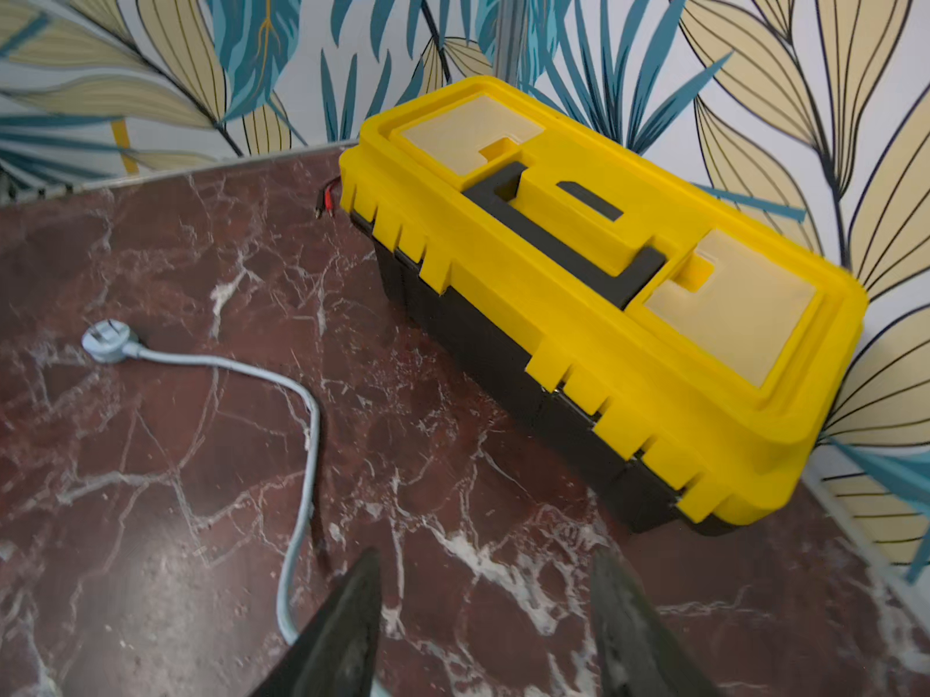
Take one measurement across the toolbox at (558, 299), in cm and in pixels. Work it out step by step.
True span ≈ 33.5 cm
Edge pixels: (339, 176), (814, 442)
Apparent span = √((814 - 339)² + (442 - 176)²) = 544 px
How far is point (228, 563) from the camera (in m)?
0.29
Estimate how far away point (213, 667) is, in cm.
25.8
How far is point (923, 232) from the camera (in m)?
0.28
